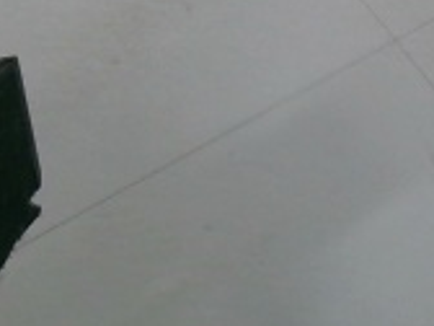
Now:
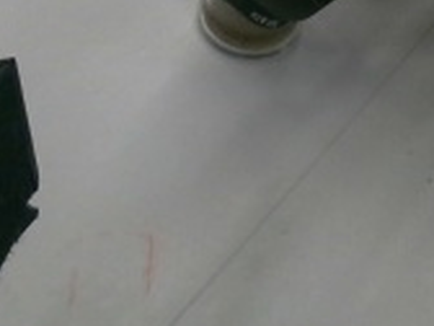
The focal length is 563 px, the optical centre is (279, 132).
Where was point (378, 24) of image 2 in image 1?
out of view
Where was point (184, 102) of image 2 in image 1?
out of view
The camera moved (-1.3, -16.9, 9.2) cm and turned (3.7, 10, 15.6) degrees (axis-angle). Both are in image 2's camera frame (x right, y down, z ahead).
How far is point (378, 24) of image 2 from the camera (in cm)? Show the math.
Same point in image 1: out of view, so can't triangulate
Depth by eye ≈ 24.3 cm
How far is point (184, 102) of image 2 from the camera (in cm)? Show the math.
Same point in image 1: out of view, so can't triangulate
Depth by eye ≈ 20.8 cm
